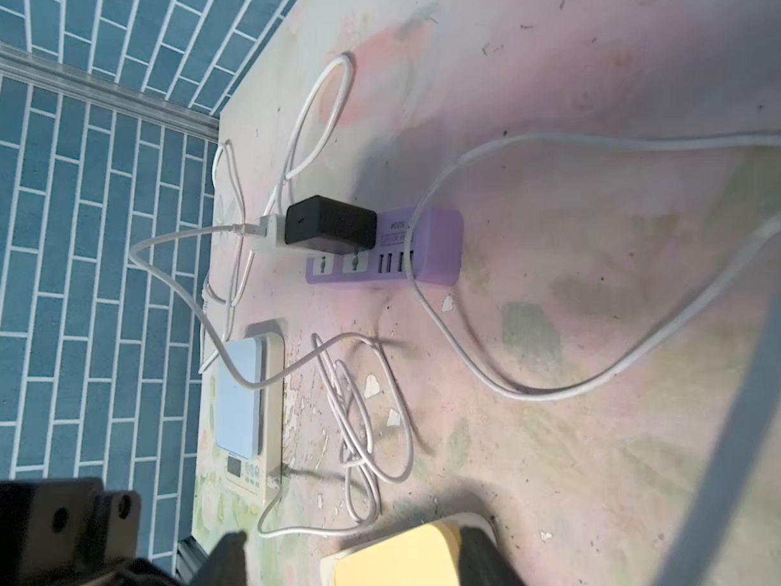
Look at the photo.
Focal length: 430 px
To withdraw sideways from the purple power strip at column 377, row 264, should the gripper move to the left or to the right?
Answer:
left
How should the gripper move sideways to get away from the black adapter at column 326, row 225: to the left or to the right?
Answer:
right
